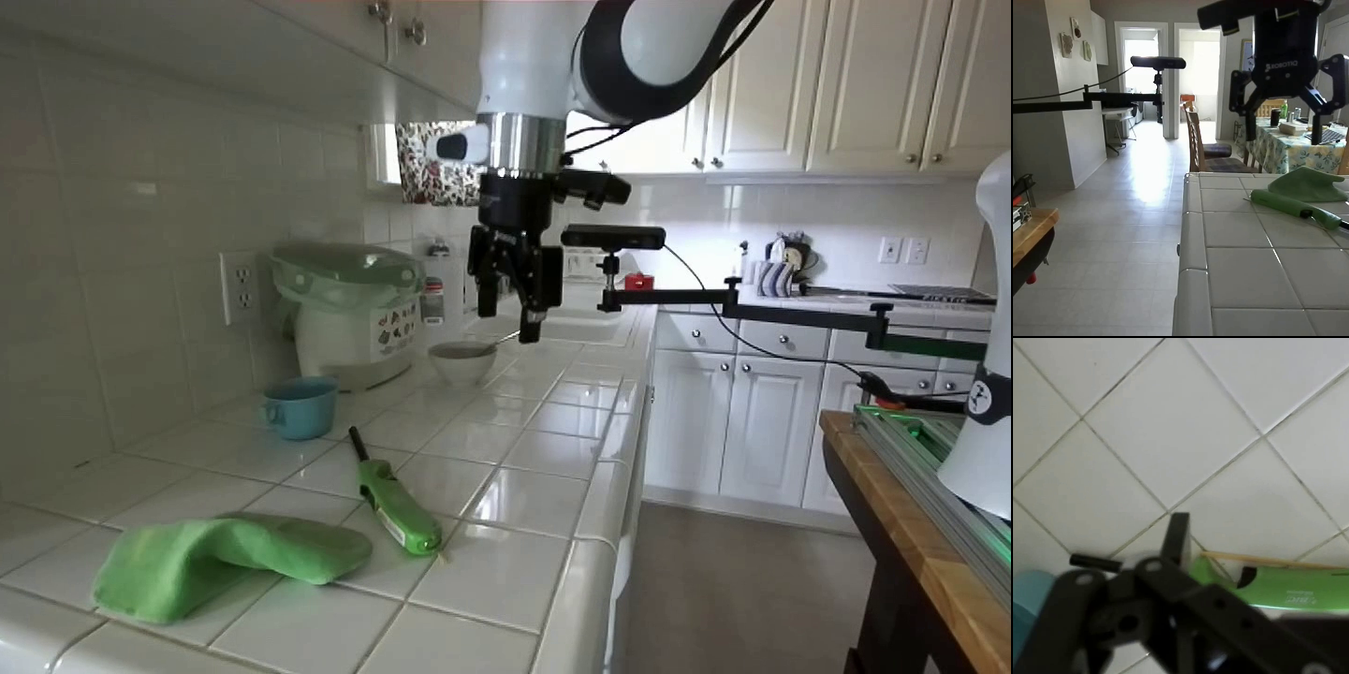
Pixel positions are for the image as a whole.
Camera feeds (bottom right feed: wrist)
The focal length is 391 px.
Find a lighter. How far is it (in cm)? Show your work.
Position in the image: (1330, 589)
Opposite edges: (1284, 608), (1287, 568)
Size in the image = √((1287 − 1284)² + (608 − 568)²) = 40 px
True size ≈ 3.5 cm
Depth = focal length × true size ÷ size in the image = 391 × 3.5 ÷ 40 = 34.2 cm
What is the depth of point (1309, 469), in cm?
32.8
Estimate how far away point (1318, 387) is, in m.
0.305
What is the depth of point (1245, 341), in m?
0.300
